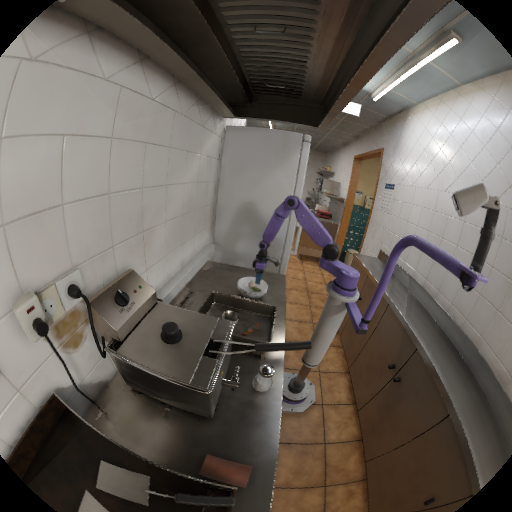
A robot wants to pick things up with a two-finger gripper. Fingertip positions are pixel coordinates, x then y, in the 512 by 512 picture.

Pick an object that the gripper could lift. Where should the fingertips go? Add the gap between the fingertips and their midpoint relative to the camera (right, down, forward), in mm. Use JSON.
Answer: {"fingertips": [[255, 370], [275, 376]], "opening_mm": 71, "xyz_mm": [32, 389, 563]}

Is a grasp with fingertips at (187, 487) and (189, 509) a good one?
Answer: Yes

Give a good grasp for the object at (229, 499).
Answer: [[188, 490], [188, 507]]

